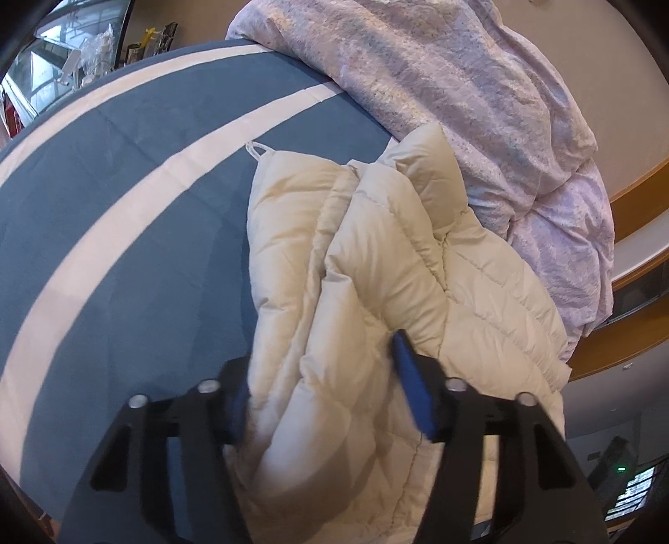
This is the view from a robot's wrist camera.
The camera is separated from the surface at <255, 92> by 20.9 cm.
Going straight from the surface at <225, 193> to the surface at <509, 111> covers 42.0 cm.
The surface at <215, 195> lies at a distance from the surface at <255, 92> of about 15.1 cm.
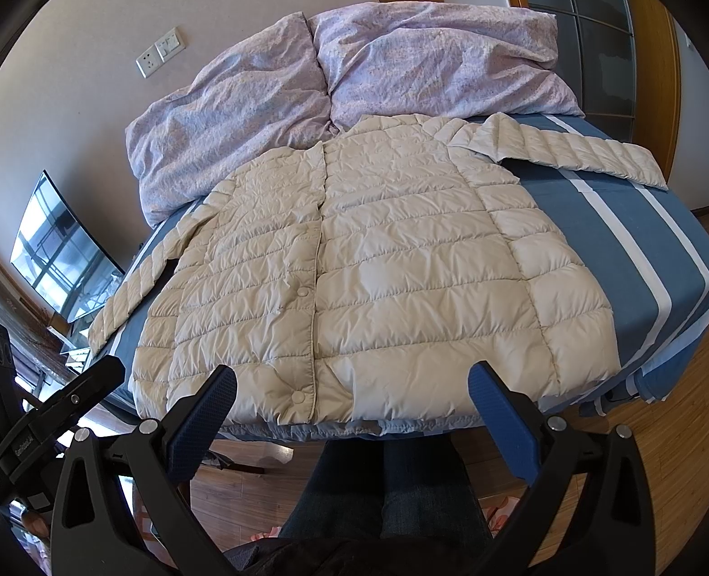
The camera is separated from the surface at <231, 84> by 47.6 cm.
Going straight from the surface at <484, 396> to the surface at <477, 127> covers 49.6 cm.
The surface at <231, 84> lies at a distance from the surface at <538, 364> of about 74.2 cm.
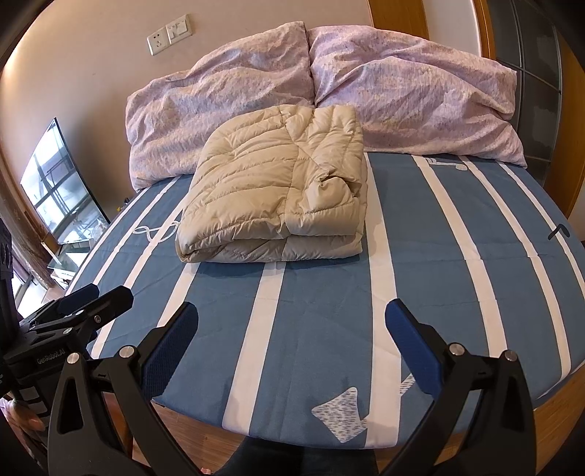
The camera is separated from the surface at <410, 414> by 12.5 cm.
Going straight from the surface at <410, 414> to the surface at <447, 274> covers 15.9 cm.
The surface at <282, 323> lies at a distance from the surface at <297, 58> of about 56.1 cm.
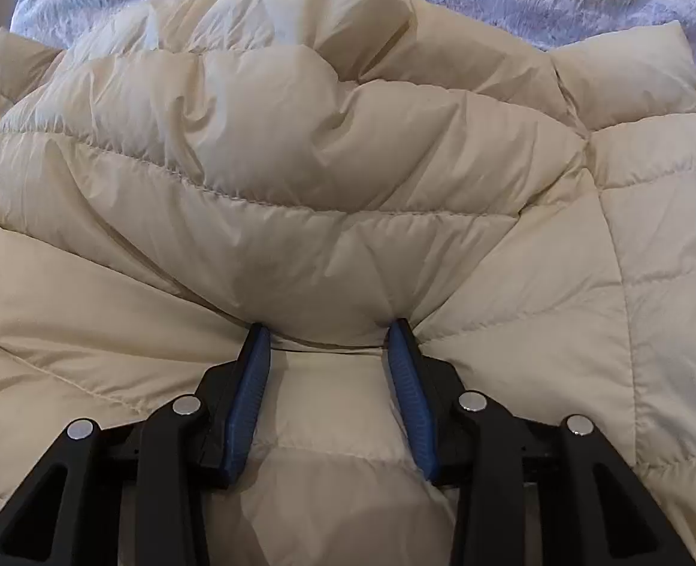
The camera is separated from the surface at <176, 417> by 6.9 cm.
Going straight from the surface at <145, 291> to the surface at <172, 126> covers 5.4 cm.
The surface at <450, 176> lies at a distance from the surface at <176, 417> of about 9.6 cm.
